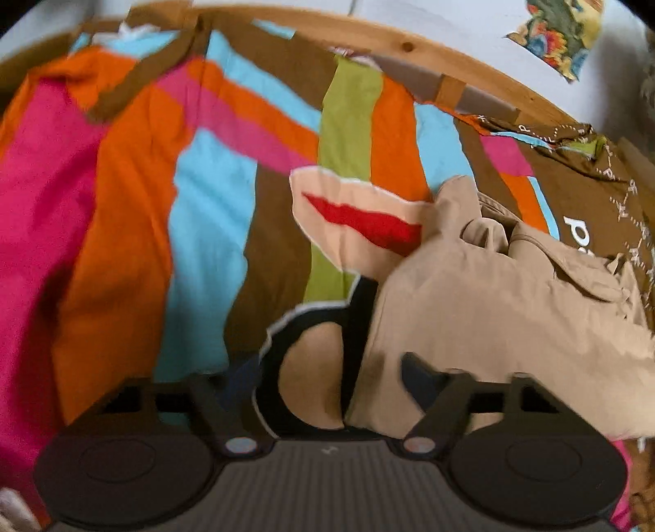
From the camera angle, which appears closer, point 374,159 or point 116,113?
point 116,113

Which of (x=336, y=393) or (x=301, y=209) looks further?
(x=301, y=209)

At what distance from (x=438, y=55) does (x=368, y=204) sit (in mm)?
361

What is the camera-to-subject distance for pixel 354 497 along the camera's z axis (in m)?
0.044

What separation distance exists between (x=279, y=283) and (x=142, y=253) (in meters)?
0.100

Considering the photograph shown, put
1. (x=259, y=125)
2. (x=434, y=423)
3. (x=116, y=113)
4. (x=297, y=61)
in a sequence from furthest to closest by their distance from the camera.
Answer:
(x=297, y=61) > (x=259, y=125) > (x=116, y=113) > (x=434, y=423)

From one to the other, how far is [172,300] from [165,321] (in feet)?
0.038

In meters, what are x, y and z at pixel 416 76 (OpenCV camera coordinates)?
(0.153, -0.370, 0.443)

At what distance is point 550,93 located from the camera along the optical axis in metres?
0.476

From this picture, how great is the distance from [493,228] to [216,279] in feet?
0.987

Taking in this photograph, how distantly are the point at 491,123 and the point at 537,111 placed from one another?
12.2cm

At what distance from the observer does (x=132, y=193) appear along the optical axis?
144 mm

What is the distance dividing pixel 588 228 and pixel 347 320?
518 millimetres

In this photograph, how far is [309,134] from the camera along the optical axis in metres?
0.290

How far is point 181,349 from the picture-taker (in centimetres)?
13.6

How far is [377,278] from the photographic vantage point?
0.271 meters

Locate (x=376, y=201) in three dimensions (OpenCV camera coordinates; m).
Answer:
(0.050, -0.089, 0.329)

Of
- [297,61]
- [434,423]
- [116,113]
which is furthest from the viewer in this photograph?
[297,61]

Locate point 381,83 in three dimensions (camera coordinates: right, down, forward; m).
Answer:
(0.073, -0.291, 0.373)

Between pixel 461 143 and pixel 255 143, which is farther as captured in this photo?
pixel 461 143

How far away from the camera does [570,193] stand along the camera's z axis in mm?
436

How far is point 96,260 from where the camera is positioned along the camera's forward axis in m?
0.108

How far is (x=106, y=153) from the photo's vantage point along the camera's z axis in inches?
5.56
